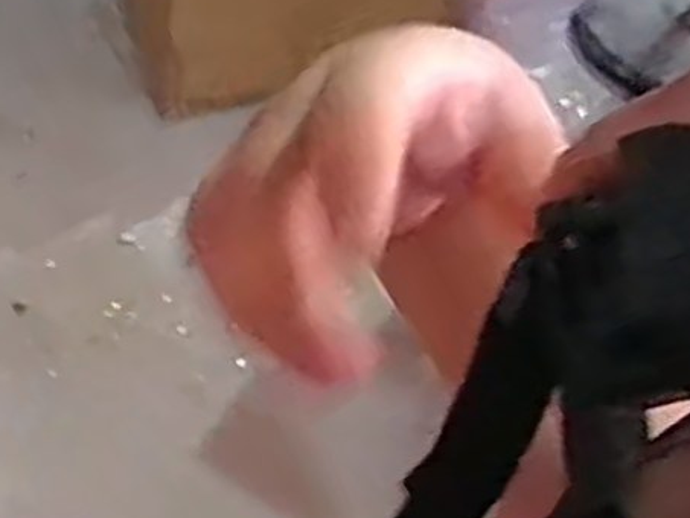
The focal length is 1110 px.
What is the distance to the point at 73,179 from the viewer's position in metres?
1.637

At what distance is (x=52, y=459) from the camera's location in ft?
4.289

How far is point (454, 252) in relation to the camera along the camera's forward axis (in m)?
0.347

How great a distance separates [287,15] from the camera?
146.9cm

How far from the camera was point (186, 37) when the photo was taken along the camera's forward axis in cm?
155.0

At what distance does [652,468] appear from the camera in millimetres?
210

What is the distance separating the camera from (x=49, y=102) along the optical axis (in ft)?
5.359

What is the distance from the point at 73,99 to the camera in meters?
1.640

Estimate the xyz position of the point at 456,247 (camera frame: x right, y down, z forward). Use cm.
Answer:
(3.0, -0.3, 34.5)

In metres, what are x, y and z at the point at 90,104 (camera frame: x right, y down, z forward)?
(-0.381, -0.233, 1.647)

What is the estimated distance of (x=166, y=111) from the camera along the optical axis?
5.395 ft

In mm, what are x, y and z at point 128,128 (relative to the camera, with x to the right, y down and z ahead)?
(-326, -196, 1662)
